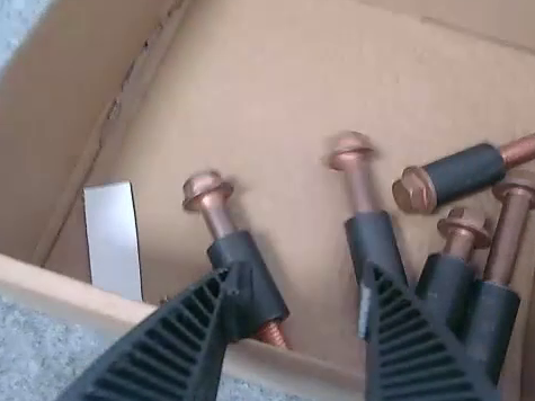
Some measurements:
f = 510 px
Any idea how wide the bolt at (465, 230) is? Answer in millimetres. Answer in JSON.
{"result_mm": 20}
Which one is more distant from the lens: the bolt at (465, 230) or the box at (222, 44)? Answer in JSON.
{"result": "box"}
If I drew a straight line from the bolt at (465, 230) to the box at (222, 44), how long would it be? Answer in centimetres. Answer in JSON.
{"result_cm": 14.1}
